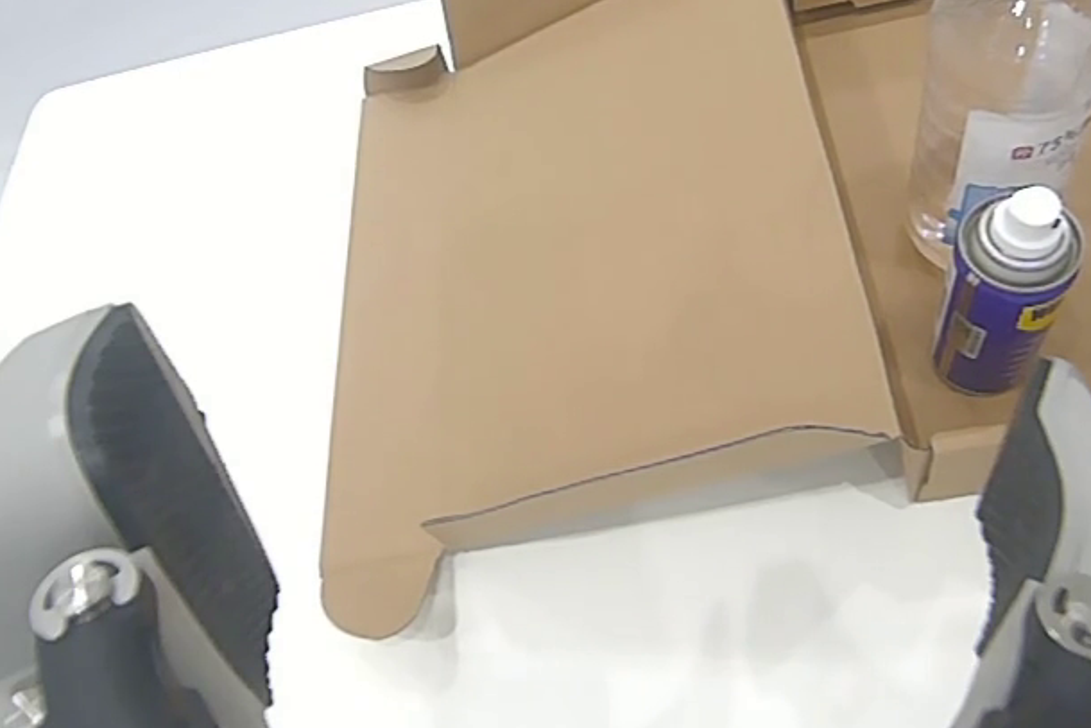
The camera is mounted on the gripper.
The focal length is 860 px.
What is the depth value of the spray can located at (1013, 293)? That's 30.8 cm.
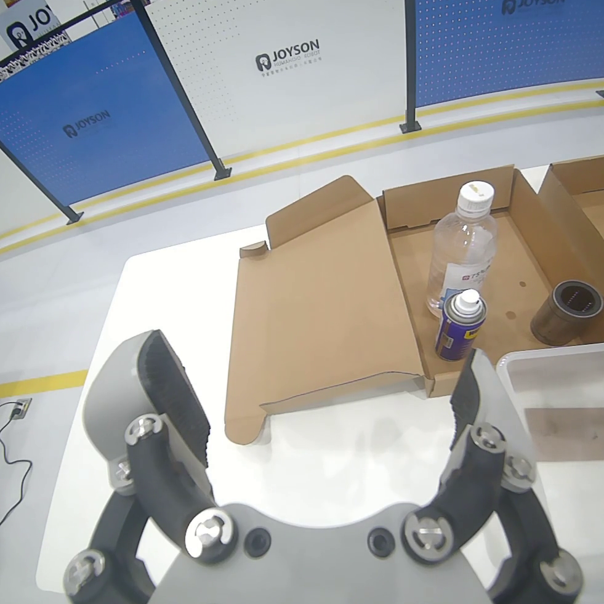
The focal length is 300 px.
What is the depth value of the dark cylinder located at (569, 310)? That's 30.8 cm.
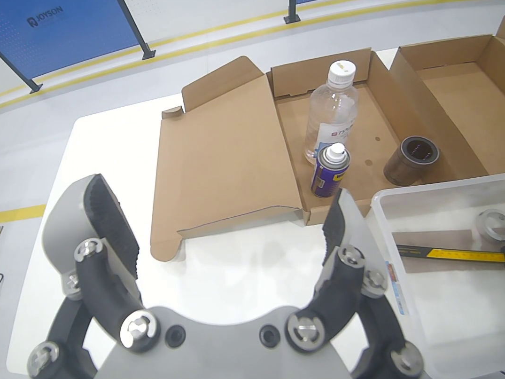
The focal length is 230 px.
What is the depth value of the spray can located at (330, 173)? That's 31.6 cm.
